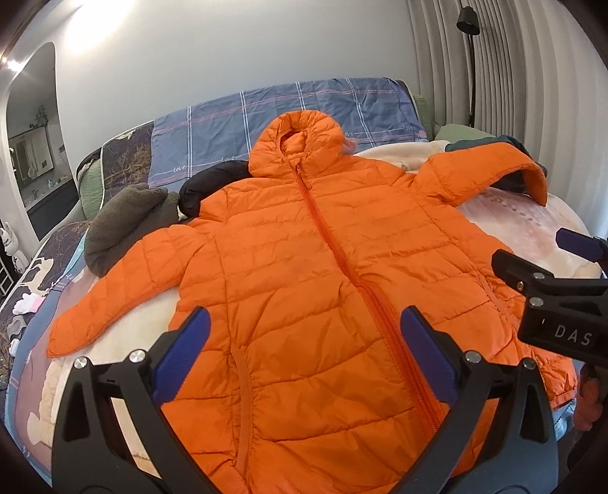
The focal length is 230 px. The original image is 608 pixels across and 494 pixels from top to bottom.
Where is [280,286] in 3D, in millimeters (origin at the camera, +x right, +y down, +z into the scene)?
(-27, 48, 256)

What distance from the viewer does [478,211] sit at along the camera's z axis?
0.355 meters

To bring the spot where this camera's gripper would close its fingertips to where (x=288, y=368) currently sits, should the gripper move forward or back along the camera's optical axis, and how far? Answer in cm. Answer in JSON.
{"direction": "forward", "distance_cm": 4.3}

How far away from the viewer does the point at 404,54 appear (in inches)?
46.02

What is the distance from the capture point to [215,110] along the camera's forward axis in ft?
3.482

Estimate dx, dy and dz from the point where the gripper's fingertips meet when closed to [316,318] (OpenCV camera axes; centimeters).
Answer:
(1.1, 3.3, 7.3)

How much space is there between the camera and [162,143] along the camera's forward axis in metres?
1.030

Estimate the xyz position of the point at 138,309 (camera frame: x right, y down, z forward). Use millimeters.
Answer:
(-255, 102, 281)

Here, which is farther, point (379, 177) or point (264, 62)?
point (264, 62)

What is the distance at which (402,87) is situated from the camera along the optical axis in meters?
1.133

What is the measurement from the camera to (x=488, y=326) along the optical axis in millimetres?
151

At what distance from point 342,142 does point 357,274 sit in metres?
0.357

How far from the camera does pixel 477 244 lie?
0.250 m

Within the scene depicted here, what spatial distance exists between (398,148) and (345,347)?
2.742ft

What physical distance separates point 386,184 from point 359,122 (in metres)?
0.859

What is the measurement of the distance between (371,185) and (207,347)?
409 mm

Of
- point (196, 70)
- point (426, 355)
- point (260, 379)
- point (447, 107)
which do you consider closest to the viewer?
point (426, 355)

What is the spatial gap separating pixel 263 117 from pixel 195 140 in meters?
0.376

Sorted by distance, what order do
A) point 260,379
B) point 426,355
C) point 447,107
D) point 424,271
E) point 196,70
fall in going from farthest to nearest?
1. point 447,107
2. point 196,70
3. point 424,271
4. point 260,379
5. point 426,355

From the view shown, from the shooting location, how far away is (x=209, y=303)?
25.0cm

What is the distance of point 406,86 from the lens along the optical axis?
1142 millimetres

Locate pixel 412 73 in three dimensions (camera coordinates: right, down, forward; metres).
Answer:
(0.801, -1.263, 1.260)

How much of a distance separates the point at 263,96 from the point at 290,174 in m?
0.903

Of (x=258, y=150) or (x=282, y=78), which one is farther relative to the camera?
(x=282, y=78)

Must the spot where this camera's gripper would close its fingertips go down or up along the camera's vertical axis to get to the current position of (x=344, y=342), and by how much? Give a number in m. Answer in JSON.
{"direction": "down", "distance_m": 0.045}

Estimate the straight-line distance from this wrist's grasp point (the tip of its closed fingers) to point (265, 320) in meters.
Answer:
0.104

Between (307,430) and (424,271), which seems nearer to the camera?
(307,430)
